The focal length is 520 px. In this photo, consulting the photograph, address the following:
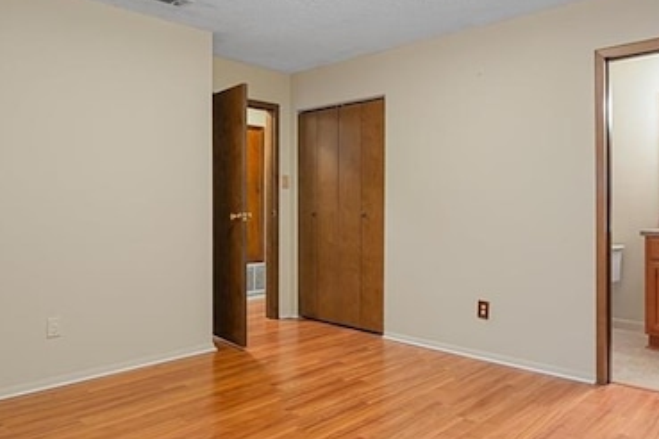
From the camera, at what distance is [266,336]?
15.4 ft

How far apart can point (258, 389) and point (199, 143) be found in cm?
196

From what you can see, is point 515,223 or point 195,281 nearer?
point 515,223

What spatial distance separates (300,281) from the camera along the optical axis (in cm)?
544

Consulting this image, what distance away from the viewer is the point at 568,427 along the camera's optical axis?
2.51 metres

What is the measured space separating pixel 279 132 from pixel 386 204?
151 centimetres

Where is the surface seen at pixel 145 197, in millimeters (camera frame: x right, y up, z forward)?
(-1265, 163, 3973)

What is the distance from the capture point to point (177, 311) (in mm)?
4127

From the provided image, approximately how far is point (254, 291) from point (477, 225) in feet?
12.2

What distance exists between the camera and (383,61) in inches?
178

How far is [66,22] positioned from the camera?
3607mm

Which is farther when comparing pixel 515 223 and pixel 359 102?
pixel 359 102

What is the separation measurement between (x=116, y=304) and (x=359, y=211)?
2.06 meters

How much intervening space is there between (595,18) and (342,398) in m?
2.83

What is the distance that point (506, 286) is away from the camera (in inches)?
141

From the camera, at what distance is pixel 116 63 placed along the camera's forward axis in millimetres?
3815

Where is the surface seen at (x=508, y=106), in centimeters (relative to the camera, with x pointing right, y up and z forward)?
(129, 81, 356)

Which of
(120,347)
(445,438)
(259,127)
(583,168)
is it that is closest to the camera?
(445,438)

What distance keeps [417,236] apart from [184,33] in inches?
92.9

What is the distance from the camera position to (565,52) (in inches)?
127

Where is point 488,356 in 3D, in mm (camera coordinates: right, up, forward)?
(1181, -1005, 3703)

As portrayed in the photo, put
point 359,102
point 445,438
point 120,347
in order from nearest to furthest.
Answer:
point 445,438 → point 120,347 → point 359,102

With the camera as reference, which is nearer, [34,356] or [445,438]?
[445,438]
